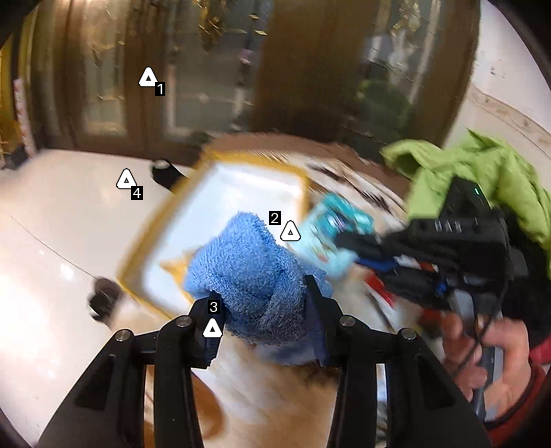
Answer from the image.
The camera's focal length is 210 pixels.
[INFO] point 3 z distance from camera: 3.1 inches
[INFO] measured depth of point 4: 39.7 inches
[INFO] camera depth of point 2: 12.9 inches
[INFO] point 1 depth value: 30.9 inches
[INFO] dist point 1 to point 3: 48.9 inches
